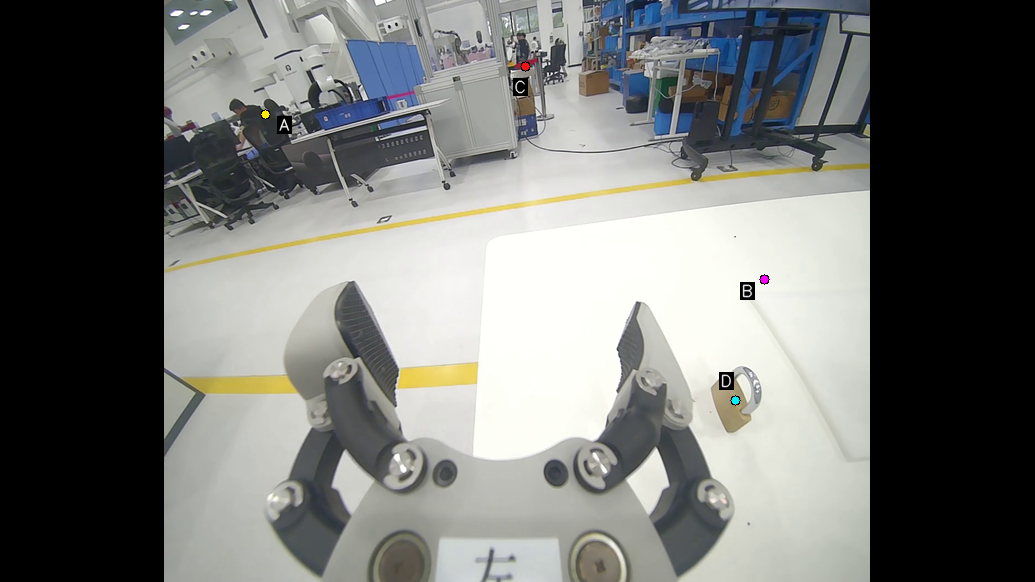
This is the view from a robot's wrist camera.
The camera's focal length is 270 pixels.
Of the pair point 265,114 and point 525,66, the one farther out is point 525,66.
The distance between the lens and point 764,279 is 1 ft.
